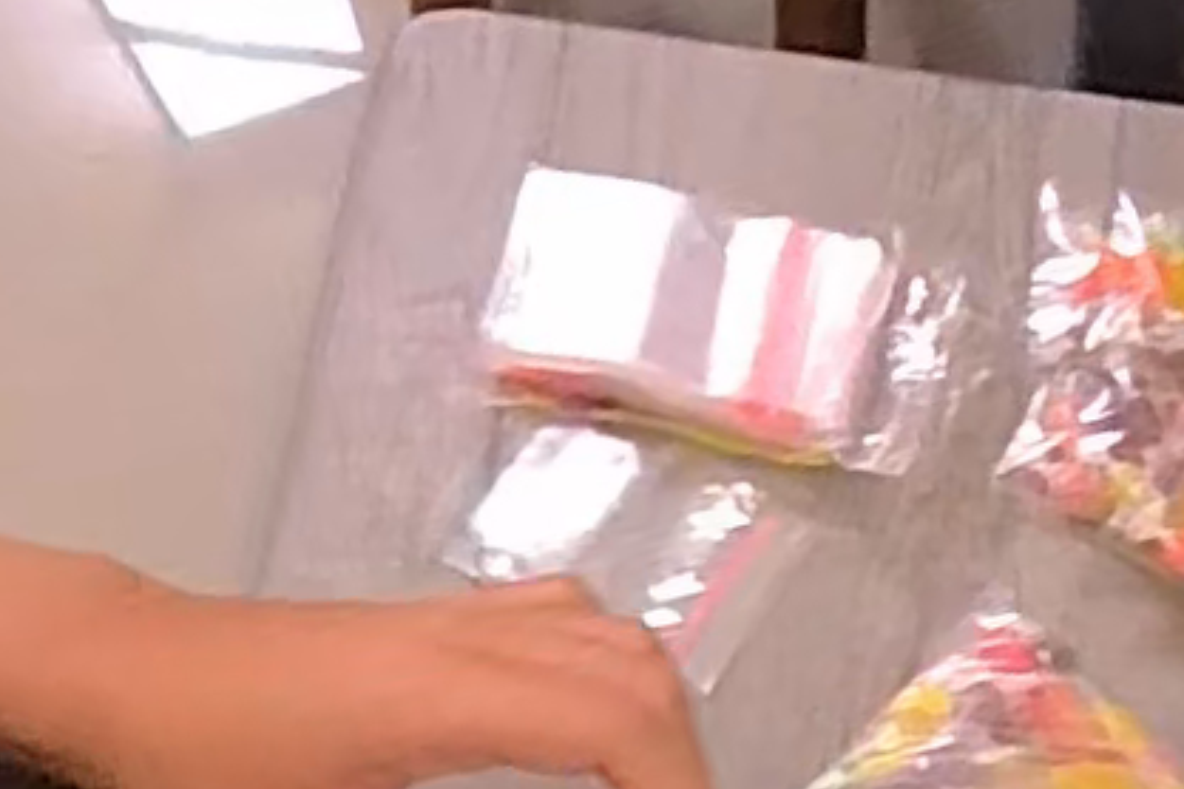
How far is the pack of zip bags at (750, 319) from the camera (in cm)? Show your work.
Edge pixels: (495, 271), (948, 382)
Actual size ≈ 14.3 cm
Size in the image = √((948 − 495)² + (382 − 271)²) = 466 px
Focal length ≈ 1690 px
Depth = focal length × actual size ÷ size in the image = 1690 × 14.3 ÷ 466 = 51.9 cm
